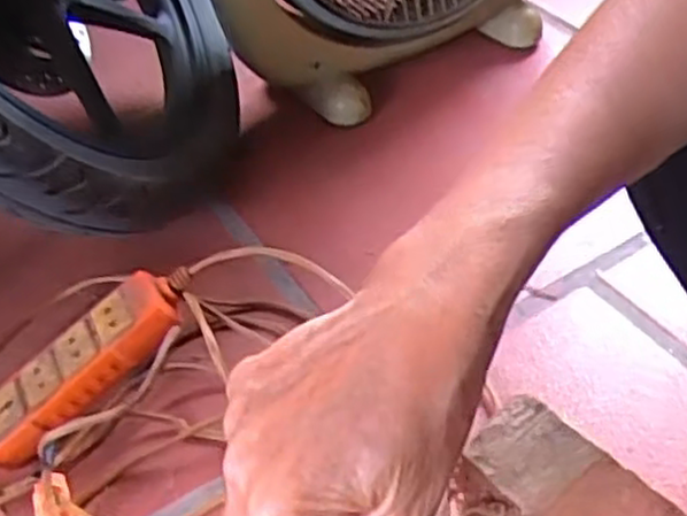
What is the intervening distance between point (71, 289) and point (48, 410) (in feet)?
0.47

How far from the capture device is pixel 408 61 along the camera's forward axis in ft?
3.36

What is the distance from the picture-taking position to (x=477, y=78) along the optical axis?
3.394 feet

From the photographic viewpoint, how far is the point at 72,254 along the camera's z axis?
829 mm

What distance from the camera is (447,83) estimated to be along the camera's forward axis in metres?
1.02

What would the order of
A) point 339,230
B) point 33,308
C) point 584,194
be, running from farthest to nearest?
point 339,230 > point 33,308 > point 584,194

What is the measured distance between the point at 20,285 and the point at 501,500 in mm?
620

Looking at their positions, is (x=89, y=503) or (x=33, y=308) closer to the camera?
(x=89, y=503)

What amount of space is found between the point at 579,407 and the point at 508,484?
0.39 meters

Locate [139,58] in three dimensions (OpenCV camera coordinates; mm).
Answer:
(-217, -213, 923)

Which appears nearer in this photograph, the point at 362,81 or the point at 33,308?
the point at 33,308

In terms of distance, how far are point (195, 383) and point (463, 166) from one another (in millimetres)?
426

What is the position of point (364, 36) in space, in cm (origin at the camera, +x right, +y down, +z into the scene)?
(2.3, -24.2, 94.7)

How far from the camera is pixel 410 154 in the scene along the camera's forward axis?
0.98 m

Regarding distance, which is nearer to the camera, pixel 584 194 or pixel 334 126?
pixel 584 194

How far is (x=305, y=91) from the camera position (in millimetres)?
978

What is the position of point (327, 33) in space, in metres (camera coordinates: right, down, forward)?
(-0.016, -0.237, 0.918)

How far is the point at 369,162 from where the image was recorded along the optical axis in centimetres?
97.3

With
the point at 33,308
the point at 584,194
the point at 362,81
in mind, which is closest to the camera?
the point at 584,194

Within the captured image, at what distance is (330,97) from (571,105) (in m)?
0.68

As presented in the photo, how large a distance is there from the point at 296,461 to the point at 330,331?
0.158 ft

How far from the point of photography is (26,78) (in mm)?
787

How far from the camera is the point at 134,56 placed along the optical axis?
91.7 centimetres
